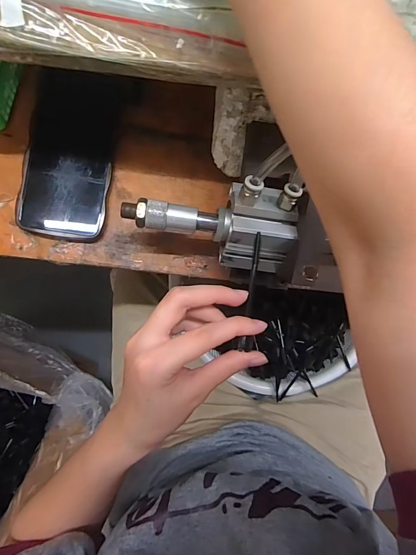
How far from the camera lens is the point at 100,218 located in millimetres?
316

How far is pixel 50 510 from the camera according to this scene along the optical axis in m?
0.283

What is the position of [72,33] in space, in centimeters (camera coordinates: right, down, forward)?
(-8.2, -14.8, 20.0)

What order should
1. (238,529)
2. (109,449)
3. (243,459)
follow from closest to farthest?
(238,529)
(109,449)
(243,459)

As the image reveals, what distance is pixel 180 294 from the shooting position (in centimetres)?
22.4

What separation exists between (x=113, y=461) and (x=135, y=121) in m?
0.311

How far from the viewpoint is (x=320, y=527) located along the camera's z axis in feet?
0.716

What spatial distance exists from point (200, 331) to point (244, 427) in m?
0.257

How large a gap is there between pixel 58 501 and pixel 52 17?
13.97 inches

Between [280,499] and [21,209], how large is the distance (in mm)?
328

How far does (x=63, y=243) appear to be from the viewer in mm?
323

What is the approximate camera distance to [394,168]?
121 mm

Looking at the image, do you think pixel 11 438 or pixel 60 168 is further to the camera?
pixel 11 438

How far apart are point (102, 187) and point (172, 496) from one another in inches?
10.94

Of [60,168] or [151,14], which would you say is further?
[60,168]

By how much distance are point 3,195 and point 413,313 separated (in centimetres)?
34.8

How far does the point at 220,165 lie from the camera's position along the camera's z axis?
12.80 inches

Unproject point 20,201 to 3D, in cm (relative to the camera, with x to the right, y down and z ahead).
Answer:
(-17.5, -7.2, 30.9)

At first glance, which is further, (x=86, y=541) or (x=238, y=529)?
(x=86, y=541)

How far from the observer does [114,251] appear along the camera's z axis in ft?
1.071

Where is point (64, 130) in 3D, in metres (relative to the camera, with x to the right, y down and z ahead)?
(-0.138, -0.142, 0.318)

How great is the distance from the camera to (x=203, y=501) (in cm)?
26.4

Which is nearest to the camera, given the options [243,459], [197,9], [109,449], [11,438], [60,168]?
[197,9]
